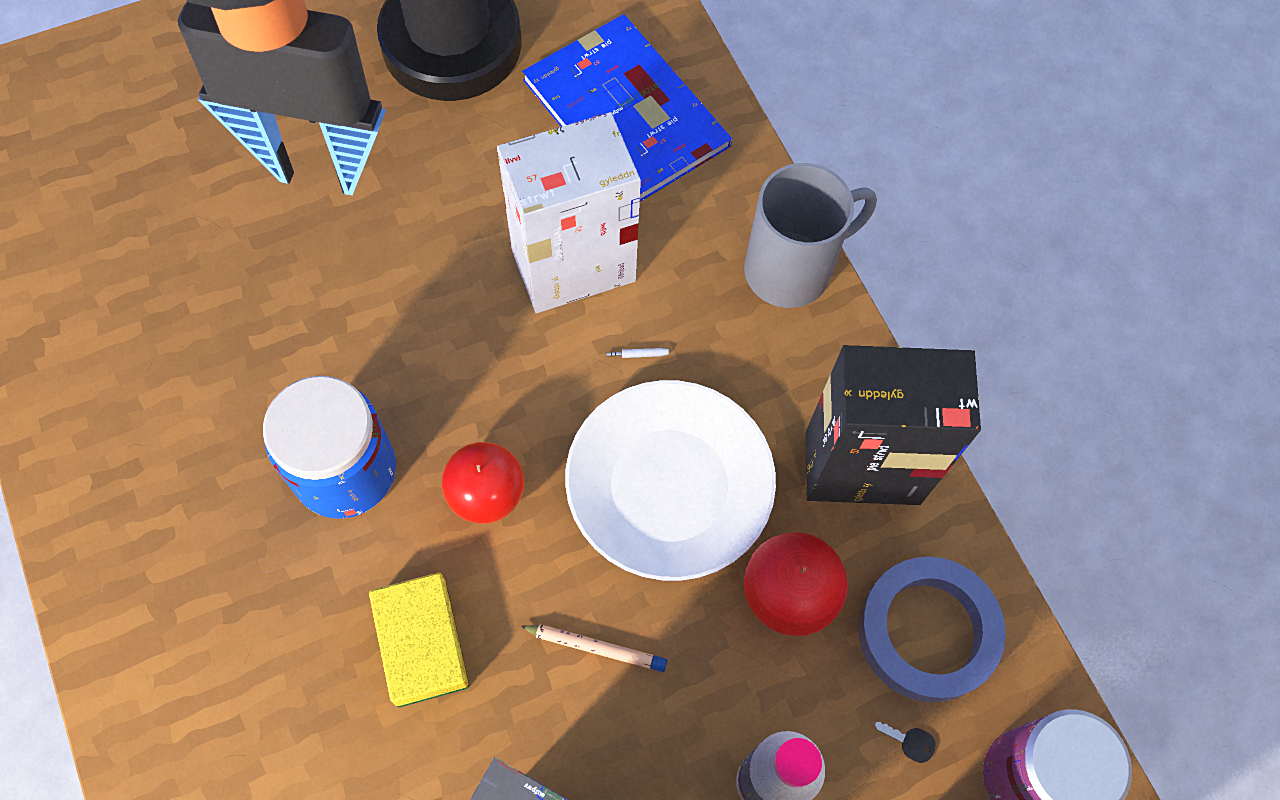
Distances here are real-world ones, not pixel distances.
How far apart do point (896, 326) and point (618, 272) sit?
878 mm

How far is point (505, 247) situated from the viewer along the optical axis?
3.612 ft

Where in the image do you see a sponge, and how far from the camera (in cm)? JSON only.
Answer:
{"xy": [418, 640], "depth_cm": 93.5}

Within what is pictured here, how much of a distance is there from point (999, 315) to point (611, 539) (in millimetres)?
1066

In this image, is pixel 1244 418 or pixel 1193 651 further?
pixel 1244 418

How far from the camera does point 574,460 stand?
3.290 feet

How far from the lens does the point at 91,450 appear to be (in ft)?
3.340

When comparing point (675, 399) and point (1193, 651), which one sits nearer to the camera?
point (675, 399)

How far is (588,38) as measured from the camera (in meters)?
1.174

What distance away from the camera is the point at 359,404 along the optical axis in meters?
0.922

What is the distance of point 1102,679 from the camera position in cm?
164.7

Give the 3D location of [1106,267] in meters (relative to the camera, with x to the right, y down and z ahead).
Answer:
(0.725, -0.206, 1.888)

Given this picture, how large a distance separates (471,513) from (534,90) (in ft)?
1.433

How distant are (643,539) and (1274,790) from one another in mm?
1102

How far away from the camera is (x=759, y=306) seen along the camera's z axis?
108.5 cm

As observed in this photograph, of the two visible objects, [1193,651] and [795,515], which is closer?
[795,515]

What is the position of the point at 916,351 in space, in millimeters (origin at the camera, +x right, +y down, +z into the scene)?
(199, -35, 874)

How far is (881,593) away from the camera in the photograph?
96.5 centimetres
